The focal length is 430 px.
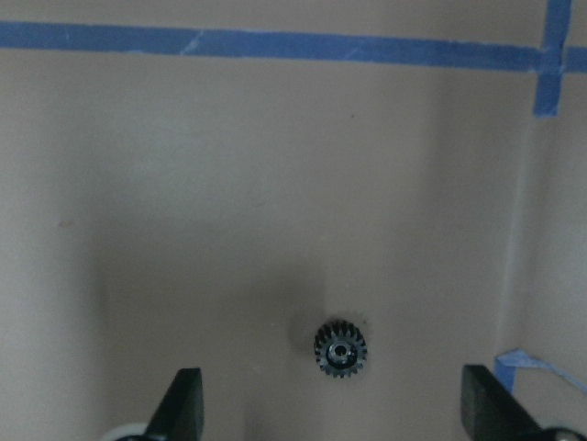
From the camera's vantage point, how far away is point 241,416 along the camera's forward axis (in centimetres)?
19.3

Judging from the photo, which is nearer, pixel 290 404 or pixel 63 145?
pixel 63 145

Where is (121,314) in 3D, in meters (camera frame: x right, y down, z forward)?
(-0.075, 0.040, 0.183)

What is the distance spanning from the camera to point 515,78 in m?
0.167

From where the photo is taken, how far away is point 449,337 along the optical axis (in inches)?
7.34

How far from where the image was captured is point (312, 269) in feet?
0.591

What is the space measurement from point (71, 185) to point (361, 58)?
12.6 cm

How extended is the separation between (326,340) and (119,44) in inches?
5.61

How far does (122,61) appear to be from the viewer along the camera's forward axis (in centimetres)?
16.4

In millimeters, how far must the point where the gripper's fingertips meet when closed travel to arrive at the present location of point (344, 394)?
38

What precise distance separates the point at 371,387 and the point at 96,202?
14.2 cm

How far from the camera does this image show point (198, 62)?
164 millimetres

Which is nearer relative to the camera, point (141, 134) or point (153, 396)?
point (141, 134)

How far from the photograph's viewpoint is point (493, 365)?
18.9 cm

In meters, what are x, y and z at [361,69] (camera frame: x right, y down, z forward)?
(0.026, -0.059, 0.165)

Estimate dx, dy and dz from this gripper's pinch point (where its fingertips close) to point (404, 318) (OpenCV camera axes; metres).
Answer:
(0.035, -0.016, 0.024)

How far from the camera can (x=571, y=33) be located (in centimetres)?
16.4

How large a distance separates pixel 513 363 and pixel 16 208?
22.2cm

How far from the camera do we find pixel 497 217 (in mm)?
177

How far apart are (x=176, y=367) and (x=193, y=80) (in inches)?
4.79

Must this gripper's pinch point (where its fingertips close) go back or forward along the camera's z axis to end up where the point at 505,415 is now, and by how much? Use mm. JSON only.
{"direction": "back", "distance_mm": 47}

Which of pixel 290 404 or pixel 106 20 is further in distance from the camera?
pixel 290 404

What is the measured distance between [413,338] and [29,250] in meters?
0.167

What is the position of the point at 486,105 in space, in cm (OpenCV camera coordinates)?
(7.5, -4.6, 16.8)

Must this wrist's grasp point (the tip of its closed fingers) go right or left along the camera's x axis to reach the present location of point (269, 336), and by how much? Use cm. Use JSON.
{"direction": "left", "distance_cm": 2.4}
